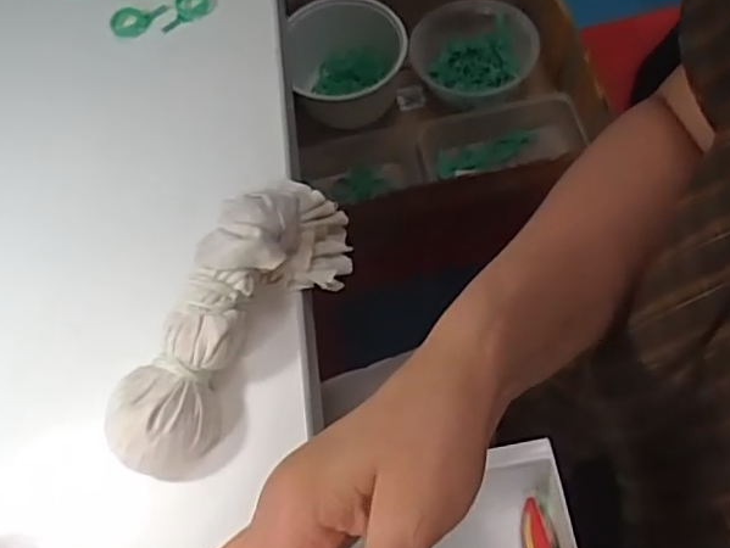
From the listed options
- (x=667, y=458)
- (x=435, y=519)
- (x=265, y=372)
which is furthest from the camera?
(x=265, y=372)

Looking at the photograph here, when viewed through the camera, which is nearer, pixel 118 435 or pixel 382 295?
pixel 118 435

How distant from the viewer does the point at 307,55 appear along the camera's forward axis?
2.496ft

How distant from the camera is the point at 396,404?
0.232 metres

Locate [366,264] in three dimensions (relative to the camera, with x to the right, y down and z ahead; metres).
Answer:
(0.002, -0.009, 0.672)

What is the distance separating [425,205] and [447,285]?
0.113 meters

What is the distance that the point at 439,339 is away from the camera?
247 millimetres

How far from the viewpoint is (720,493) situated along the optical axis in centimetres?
27.0

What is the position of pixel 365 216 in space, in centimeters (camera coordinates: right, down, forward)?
(0.1, -5.2, 62.3)

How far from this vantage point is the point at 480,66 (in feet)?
2.453

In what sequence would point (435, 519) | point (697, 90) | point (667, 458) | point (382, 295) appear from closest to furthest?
point (435, 519), point (697, 90), point (667, 458), point (382, 295)

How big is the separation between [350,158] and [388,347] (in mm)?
205

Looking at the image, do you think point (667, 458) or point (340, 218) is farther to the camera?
point (340, 218)

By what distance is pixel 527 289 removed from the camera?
268 millimetres

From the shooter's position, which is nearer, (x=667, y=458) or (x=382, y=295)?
(x=667, y=458)

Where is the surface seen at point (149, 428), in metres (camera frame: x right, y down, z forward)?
(-0.097, 0.069, 0.328)

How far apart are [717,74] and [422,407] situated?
0.183 m

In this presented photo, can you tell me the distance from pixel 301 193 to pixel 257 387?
106mm

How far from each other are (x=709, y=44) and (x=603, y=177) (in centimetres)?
7.6

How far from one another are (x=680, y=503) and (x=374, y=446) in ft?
0.596

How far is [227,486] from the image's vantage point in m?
0.349

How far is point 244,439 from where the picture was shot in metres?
0.355

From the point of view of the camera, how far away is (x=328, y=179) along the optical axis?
28.94 inches
